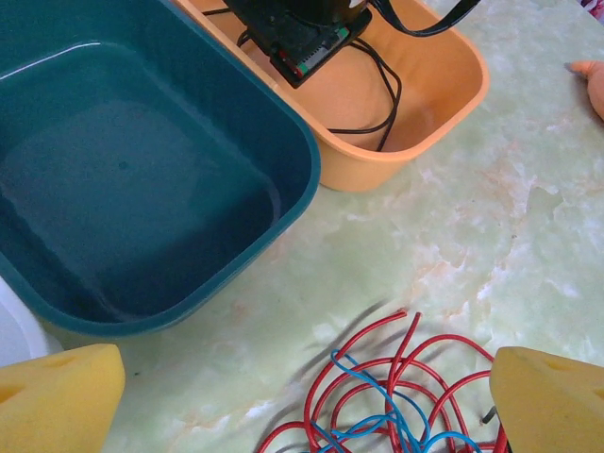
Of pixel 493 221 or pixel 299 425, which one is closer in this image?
pixel 299 425

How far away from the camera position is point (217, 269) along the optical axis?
235 millimetres

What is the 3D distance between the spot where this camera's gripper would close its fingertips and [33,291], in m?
0.127

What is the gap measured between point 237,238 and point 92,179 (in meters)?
0.104

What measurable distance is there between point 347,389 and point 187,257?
12.8 cm

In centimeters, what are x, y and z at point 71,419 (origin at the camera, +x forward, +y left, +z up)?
(7.4, 4.7, -3.9)

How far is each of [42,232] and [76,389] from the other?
18.7 cm

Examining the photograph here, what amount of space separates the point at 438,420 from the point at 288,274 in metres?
0.129

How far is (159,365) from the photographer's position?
210mm

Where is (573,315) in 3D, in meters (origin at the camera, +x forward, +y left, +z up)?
(0.276, -0.204, -0.067)

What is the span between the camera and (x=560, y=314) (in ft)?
0.899

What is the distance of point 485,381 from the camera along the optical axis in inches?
9.52

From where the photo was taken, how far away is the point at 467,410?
232 millimetres

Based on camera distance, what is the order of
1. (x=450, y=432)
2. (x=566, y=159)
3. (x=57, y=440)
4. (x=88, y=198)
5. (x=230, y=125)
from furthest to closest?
(x=566, y=159), (x=230, y=125), (x=88, y=198), (x=450, y=432), (x=57, y=440)

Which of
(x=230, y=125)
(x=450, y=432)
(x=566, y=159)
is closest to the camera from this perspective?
(x=450, y=432)

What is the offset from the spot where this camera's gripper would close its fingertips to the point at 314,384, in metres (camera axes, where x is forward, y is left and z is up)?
(0.114, -0.006, -0.060)

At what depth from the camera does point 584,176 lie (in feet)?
1.119

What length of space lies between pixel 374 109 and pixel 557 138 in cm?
19.0

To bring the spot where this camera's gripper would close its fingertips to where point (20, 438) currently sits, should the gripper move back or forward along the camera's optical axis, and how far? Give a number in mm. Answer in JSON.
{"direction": "back", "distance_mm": 34}

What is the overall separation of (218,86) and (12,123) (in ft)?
0.471

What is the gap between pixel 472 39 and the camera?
0.398 metres

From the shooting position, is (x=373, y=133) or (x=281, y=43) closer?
(x=281, y=43)

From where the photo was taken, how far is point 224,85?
24.5 centimetres

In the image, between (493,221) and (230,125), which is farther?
(493,221)

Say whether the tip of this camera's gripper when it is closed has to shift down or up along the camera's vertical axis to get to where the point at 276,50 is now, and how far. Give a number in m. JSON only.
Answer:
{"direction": "up", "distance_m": 0.132}

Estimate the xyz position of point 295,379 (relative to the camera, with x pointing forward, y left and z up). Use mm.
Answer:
(221, 4, -92)

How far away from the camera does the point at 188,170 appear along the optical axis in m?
0.261
